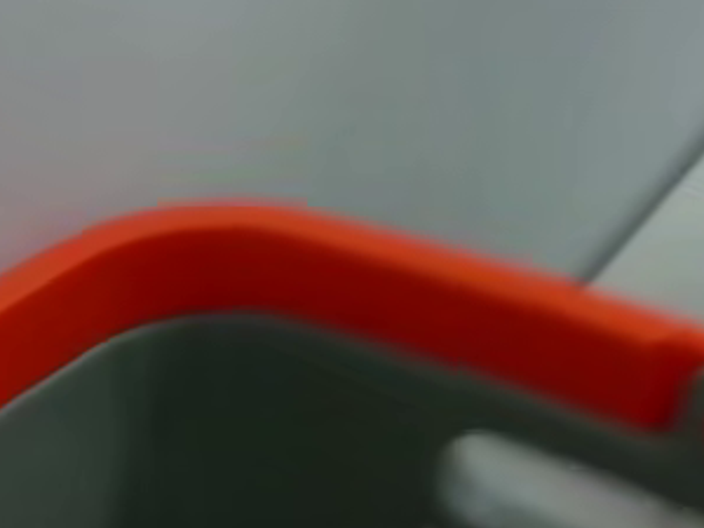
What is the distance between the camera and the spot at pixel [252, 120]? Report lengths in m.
0.360 meters
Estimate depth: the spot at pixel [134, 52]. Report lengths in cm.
31.3 centimeters
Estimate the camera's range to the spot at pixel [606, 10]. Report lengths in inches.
20.8 inches
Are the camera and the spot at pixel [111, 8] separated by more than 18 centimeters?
yes
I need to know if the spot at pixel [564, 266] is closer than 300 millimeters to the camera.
no
